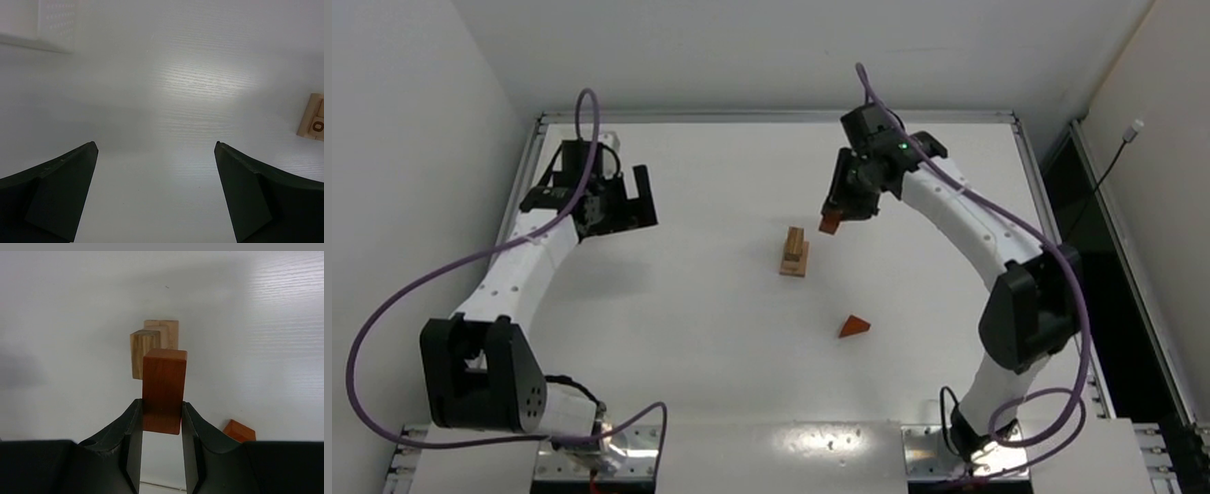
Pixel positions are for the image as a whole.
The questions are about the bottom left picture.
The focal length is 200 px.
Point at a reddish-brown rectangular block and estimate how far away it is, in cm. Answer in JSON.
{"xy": [163, 389], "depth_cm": 13.7}
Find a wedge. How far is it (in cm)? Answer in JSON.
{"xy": [239, 431], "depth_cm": 30.5}
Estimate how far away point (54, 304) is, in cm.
34.8
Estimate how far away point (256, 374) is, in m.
0.284
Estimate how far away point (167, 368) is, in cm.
13.1
